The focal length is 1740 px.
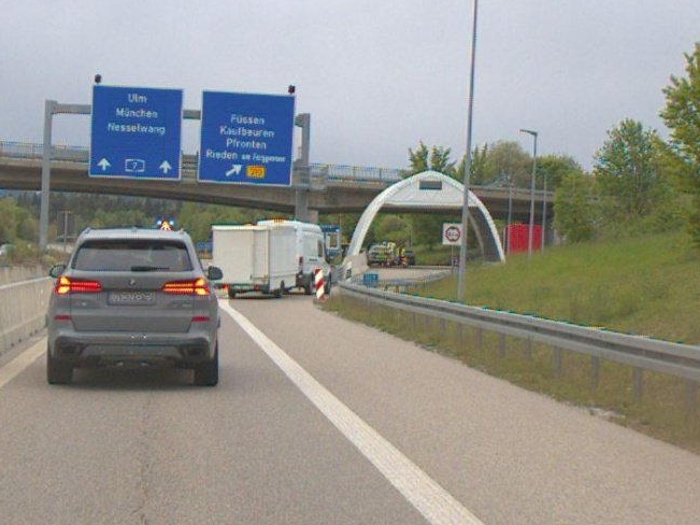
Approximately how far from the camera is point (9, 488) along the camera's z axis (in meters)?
11.0

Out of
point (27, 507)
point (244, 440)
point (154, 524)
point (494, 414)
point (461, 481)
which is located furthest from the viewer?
point (494, 414)

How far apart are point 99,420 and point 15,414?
90 cm

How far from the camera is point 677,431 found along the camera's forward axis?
15749 millimetres

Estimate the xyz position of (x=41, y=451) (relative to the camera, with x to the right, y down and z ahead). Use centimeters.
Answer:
(-236, 138, 1317)

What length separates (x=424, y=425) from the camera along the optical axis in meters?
15.8

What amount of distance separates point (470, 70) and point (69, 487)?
148 ft

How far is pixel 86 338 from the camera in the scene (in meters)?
18.7

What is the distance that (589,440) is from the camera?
14.8m

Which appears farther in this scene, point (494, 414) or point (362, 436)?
point (494, 414)

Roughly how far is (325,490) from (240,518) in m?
1.41

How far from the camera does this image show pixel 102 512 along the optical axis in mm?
10129

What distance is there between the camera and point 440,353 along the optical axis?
27.5 meters

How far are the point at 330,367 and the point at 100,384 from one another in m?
4.78

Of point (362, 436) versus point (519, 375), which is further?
point (519, 375)

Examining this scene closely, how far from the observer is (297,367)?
2378 centimetres

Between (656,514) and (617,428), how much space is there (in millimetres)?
5389

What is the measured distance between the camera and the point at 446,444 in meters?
14.3

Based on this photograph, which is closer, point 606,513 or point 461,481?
point 606,513

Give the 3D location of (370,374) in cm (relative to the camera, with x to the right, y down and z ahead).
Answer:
(26, 138, 2244)

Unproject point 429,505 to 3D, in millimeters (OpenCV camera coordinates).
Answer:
(488, 1424, 10790)

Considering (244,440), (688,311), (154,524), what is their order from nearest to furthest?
1. (154,524)
2. (244,440)
3. (688,311)

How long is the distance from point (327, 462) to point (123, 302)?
6.30m
